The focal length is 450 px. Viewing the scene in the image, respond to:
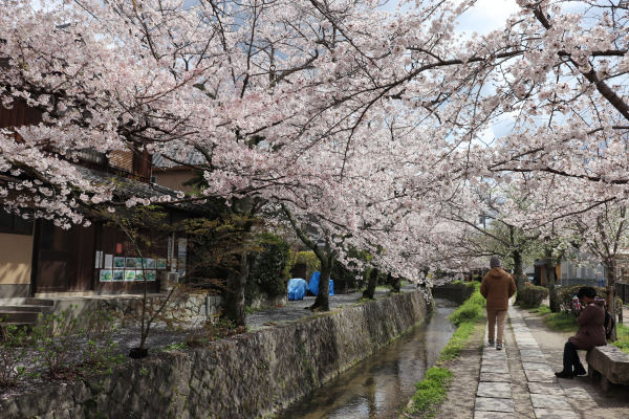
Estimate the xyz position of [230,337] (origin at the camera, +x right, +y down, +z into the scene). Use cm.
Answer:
(-172, 262, 920)

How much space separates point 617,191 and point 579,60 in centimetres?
435

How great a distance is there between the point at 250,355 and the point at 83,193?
4475 mm

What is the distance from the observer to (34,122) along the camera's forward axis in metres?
11.8

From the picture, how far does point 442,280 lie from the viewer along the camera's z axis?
27.9m

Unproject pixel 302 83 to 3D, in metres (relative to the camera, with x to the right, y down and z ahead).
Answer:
(-0.18, -1.85, 6.62)

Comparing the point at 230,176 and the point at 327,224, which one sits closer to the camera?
the point at 230,176

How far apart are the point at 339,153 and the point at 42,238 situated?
814cm

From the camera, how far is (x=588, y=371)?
25.5 feet

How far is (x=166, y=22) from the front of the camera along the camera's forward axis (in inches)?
490

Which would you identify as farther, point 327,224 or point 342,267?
point 342,267

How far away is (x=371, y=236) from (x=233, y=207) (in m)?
5.09

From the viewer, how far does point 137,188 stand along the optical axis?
13.8 metres

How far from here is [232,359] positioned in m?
8.65

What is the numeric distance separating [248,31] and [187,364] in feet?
31.1

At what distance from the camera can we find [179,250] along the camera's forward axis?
16.3 m

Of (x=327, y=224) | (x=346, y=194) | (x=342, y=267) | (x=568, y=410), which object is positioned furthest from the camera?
(x=342, y=267)

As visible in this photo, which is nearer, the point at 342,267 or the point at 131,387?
the point at 131,387

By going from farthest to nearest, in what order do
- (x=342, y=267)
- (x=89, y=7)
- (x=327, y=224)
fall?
1. (x=342, y=267)
2. (x=327, y=224)
3. (x=89, y=7)

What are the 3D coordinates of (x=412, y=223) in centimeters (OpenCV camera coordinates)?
(435, 63, 2003)

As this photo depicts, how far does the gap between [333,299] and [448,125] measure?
16701mm

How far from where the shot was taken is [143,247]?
14.5 m

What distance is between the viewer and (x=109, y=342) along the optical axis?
6438mm
